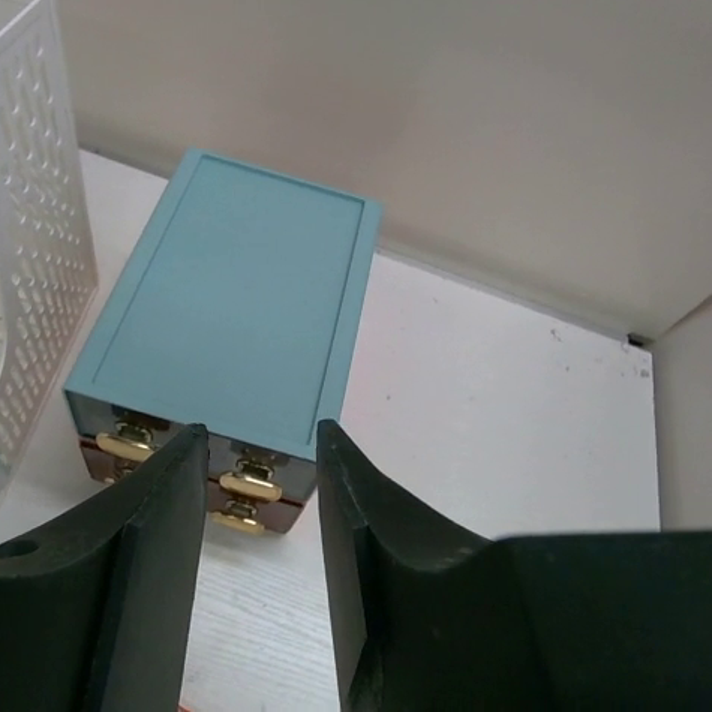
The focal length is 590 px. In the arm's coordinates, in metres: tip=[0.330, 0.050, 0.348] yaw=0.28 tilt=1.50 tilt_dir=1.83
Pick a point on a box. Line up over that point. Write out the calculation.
Box: at (237, 293)
Going straight down, the gripper lands at: (202, 653)
Gap right in the picture ~ 0.003 m
Gap up in the picture ~ 0.197 m
Picture right, in the arm's axes = (cos(yaw), sin(yaw)) = (cos(0.28), sin(0.28)) = (0.961, 0.276)
Picture up, in the arm's axes = (-sin(yaw), cos(yaw)) = (-0.276, 0.961)
Move = gap right * picture right + gap up * picture up = 0.003 * (0.961, 0.276) + 0.197 * (-0.276, 0.961) = (-0.051, 0.190) m
Target = tip + move = (0.330, 0.050) + (-0.051, 0.190) = (0.279, 0.240) m
Distance to move = sqrt((-0.051)**2 + 0.190**2) = 0.197 m
Lined up before the move (within 0.02 m)? 0.197 >= 0.02, so no
